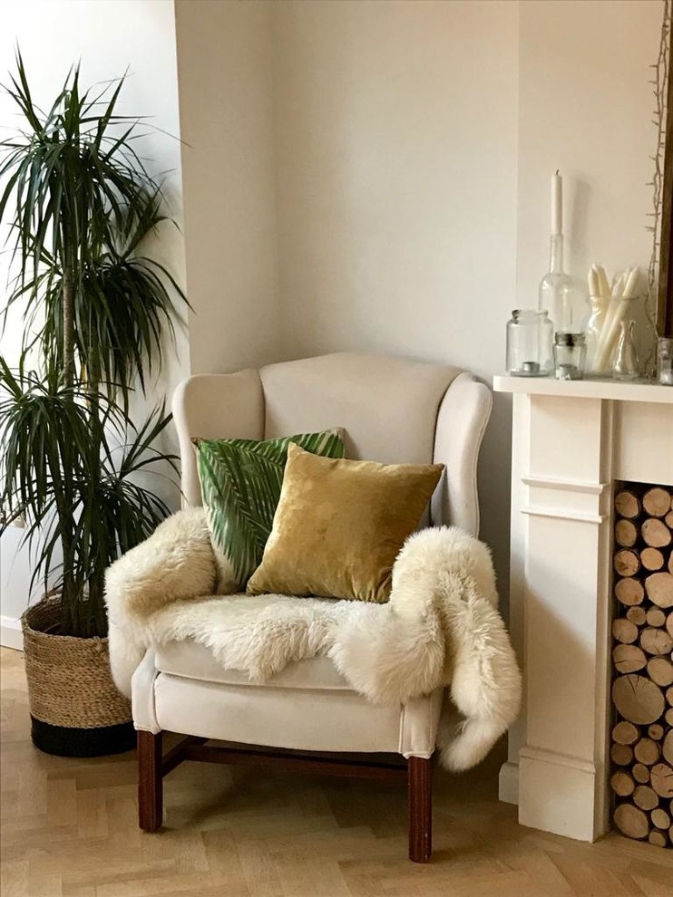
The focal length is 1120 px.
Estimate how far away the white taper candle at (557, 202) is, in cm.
244.3
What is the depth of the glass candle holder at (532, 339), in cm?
255.3
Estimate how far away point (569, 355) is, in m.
2.447
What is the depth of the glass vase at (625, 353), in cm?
241.0
